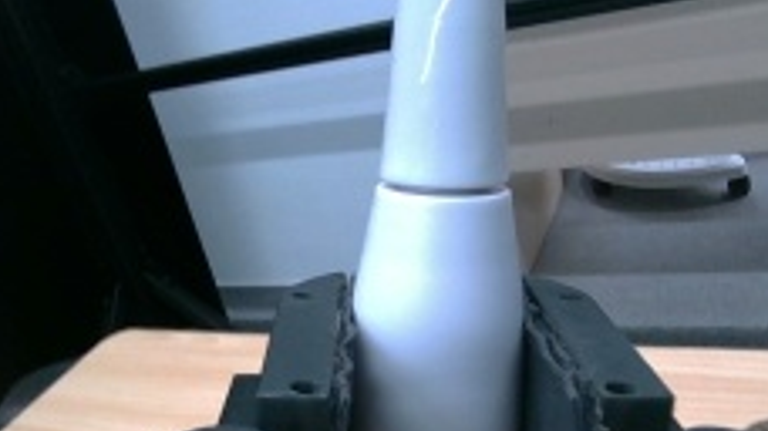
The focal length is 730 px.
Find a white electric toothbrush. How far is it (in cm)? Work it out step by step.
Position in the image: (439, 271)
Edges: (355, 286), (520, 293)
Apparent size = sqrt((520 - 355)^2 + (293 - 286)^2) = 165 px
True size ≈ 2.1 cm
Distance = focal length * true size / apparent size = 730 * 2.1 / 165 = 9.3 cm
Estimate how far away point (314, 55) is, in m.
1.23
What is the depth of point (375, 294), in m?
0.09
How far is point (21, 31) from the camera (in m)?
1.36
